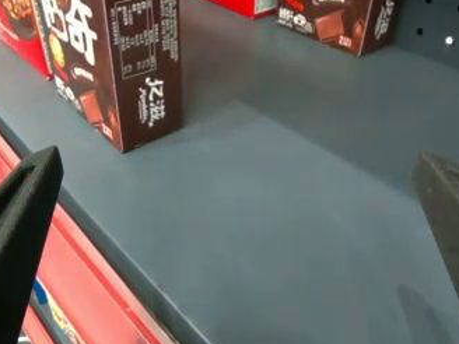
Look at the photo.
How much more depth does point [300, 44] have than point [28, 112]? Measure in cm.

9.1 centimetres

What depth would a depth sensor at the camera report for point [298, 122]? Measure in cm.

29.9 centimetres

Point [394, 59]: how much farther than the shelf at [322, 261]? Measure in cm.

15.5 centimetres

